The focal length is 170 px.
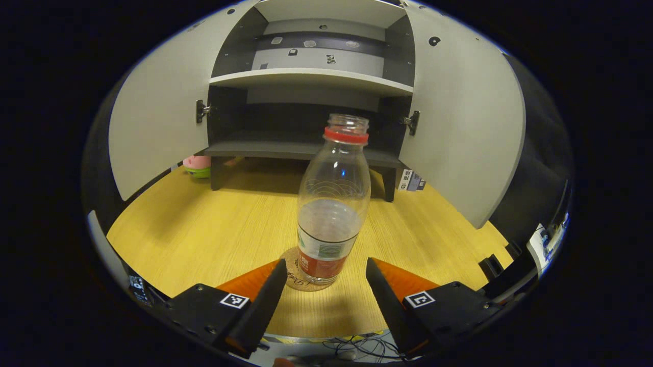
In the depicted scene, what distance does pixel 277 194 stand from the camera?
0.366 m

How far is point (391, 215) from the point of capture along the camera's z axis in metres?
0.340

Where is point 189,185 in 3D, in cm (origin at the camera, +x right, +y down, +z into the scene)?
(-38.0, 0.1, 33.5)

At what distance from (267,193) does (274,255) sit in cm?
18.6

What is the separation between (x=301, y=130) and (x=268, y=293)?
0.505m

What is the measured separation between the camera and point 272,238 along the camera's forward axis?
251 mm

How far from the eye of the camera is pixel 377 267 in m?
0.122

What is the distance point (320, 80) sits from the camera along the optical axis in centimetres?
29.9

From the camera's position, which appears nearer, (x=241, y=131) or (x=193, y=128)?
(x=193, y=128)

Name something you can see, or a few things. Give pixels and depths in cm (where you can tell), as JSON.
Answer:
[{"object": "dark bottom shelf", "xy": [301, 149], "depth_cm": 32.2}, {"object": "clear bottle", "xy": [334, 204]}, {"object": "round coaster", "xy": [298, 275], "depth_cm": 18.9}]

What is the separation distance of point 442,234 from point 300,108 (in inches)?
22.65

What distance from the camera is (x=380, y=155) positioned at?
1.083ft

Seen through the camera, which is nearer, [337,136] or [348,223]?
[337,136]

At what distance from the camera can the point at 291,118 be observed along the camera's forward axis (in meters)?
0.495

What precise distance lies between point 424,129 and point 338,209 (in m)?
0.247

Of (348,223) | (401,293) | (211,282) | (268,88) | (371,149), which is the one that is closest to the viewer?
(401,293)

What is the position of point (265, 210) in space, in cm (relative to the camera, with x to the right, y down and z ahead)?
(-12.5, 5.7, 31.2)

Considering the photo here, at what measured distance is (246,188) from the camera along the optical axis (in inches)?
14.60
